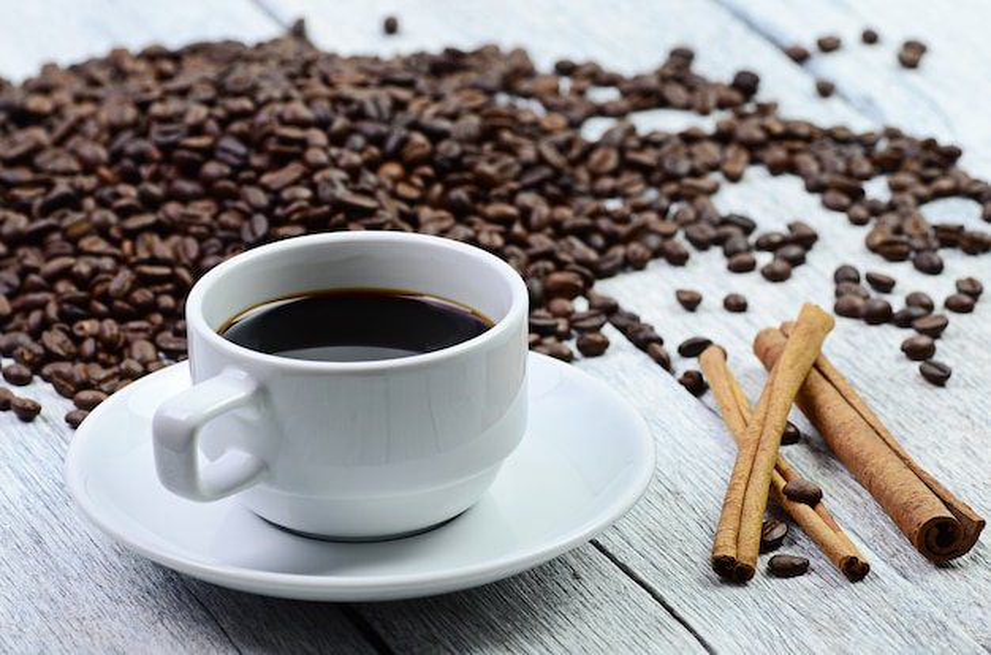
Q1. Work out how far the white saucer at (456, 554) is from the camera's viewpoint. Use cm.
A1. 51.1 centimetres

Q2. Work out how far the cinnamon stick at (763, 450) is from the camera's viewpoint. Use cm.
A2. 57.9 centimetres

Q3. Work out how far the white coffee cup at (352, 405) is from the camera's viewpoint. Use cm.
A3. 49.1 centimetres

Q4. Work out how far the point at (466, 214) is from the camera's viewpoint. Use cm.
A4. 76.3 centimetres

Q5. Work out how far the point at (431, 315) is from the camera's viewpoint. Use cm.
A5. 54.0 centimetres

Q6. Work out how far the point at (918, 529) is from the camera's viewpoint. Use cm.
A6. 54.6 centimetres

